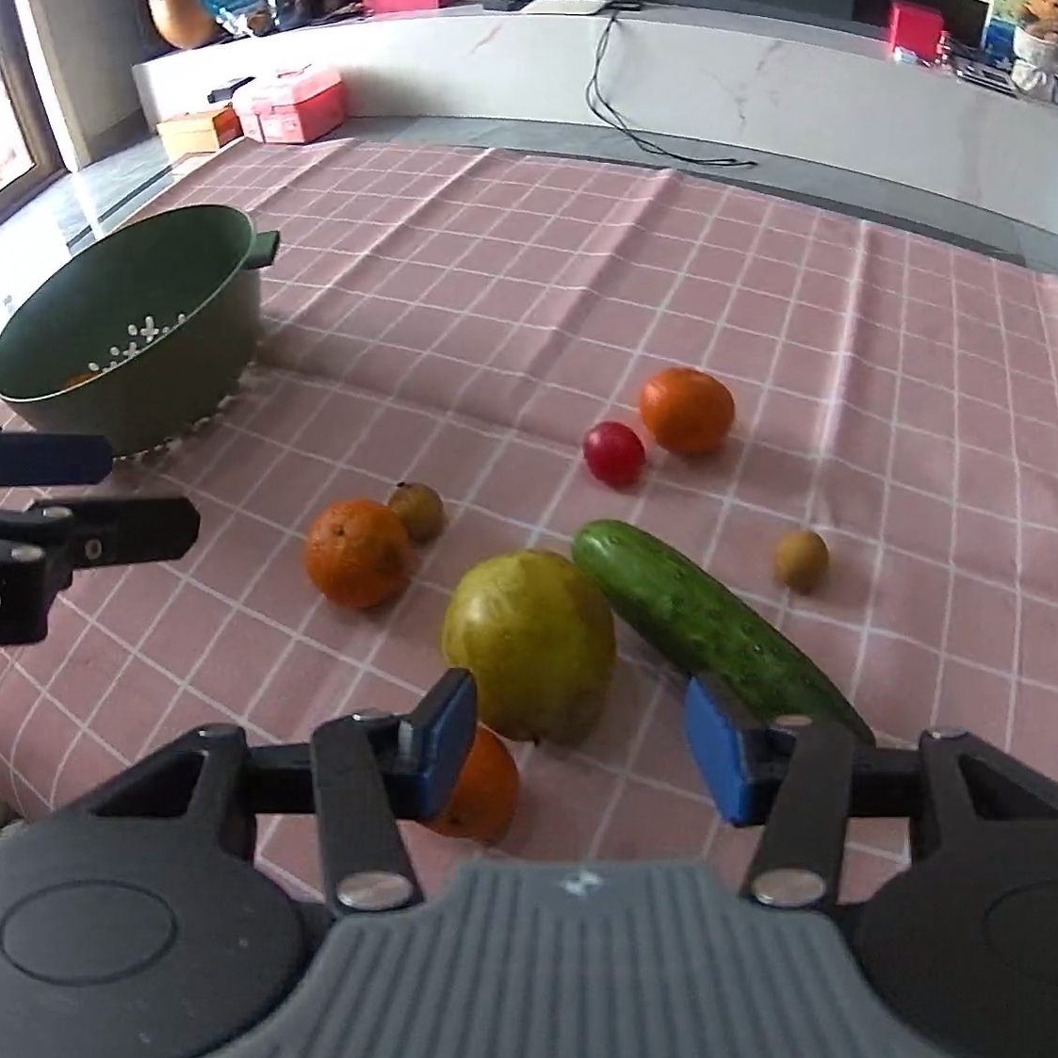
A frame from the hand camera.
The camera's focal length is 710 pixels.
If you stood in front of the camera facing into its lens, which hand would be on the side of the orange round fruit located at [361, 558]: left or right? Right.
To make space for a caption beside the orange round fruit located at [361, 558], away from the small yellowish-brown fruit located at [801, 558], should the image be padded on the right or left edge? Left.
